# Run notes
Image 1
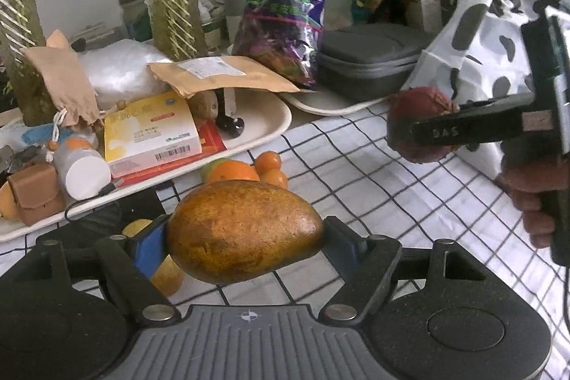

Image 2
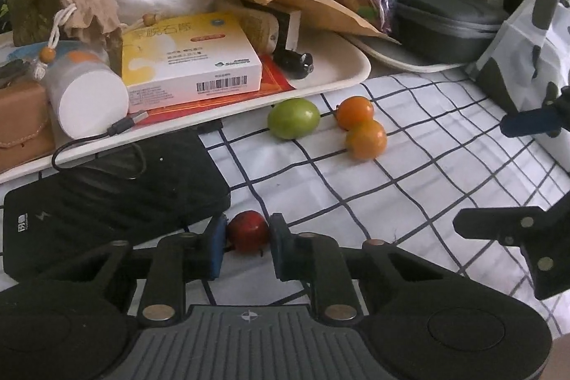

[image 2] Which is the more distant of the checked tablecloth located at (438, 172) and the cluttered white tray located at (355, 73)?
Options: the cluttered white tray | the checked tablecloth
the cluttered white tray
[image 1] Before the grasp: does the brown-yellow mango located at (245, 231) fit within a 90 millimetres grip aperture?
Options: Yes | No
Yes
